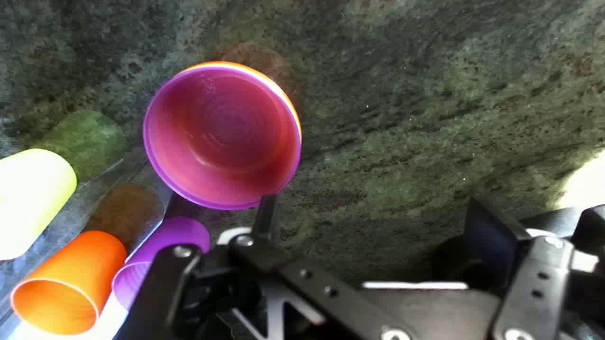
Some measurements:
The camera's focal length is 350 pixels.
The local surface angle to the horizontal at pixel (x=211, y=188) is 84 degrees.
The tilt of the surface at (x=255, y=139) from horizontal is 4 degrees.
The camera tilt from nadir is 28 degrees.
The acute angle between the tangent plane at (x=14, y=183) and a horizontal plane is 80 degrees.
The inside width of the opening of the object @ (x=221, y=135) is 110 mm.
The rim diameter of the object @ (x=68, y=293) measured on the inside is 68 mm.
